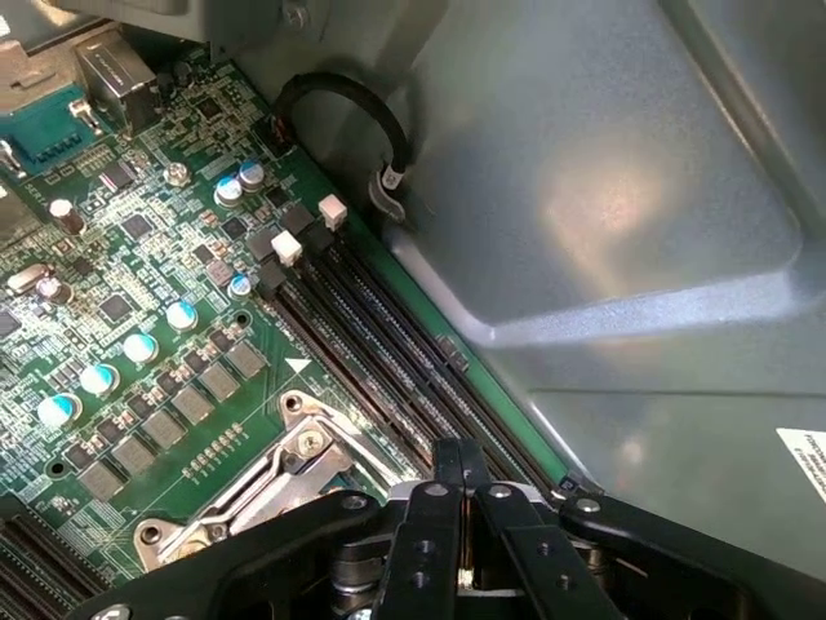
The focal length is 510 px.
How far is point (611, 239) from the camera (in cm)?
11.8
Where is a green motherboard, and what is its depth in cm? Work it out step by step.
Location: (159, 244)
Edges: (48, 523), (381, 246)
Apparent size = √((381 - 48)² + (523 - 246)²) = 433 px
Actual size ≈ 13.2 cm
Distance = focal length × actual size / apparent size = 510 × 13.2 / 433 = 15.5 cm
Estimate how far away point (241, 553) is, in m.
0.08
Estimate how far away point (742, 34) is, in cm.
6.9
